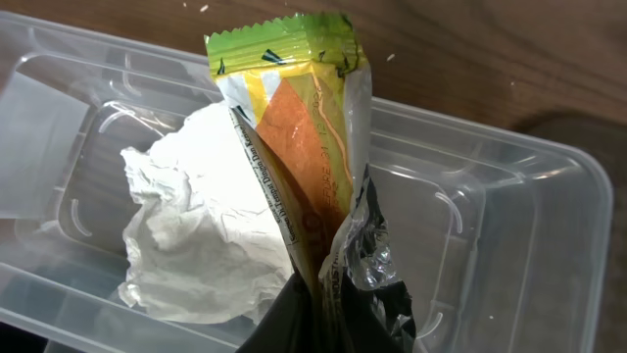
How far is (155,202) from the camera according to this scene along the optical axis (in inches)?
8.43

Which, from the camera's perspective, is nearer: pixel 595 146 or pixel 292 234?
pixel 292 234

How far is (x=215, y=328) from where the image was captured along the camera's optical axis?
16.6 cm

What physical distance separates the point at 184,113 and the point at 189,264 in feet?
0.380

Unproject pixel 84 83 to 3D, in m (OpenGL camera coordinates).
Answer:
(-0.169, 0.068, -0.230)

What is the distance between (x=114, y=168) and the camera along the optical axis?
24.0 cm

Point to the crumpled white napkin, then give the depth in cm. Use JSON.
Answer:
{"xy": [196, 235], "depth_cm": 20.3}

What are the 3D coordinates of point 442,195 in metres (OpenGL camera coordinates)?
(0.089, -0.013, -0.223)

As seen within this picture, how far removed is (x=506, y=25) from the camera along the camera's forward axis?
0.794 feet

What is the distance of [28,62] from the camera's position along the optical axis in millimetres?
186

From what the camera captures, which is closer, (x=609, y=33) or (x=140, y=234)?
(x=140, y=234)

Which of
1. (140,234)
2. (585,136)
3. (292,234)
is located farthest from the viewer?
(585,136)

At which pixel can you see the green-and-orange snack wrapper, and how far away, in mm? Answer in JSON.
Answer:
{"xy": [293, 127], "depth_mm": 84}

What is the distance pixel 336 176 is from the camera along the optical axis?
84 millimetres

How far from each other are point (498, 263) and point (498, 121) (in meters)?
0.102

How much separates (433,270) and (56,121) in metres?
0.279

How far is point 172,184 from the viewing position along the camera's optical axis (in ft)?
0.704

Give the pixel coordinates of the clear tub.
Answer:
[509, 226]

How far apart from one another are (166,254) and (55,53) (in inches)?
5.55

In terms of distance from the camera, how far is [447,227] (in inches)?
8.68
